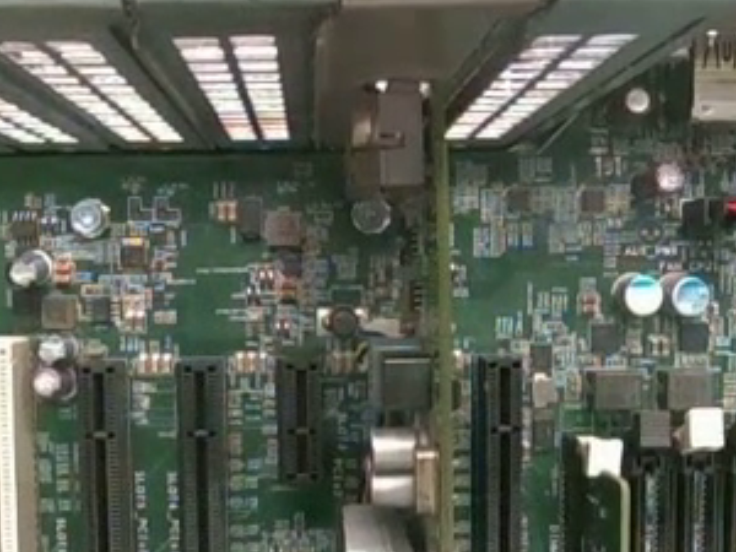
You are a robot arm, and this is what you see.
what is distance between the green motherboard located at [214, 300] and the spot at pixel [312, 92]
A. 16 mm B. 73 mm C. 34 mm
B.

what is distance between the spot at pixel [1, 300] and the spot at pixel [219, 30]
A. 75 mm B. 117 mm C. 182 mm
B.

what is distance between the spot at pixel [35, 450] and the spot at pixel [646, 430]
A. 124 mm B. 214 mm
A.

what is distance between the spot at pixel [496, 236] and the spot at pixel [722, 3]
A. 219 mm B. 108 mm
B.

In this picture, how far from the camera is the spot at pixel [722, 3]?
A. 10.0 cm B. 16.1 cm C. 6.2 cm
A.

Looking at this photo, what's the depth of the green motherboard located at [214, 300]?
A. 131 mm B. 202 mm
B.

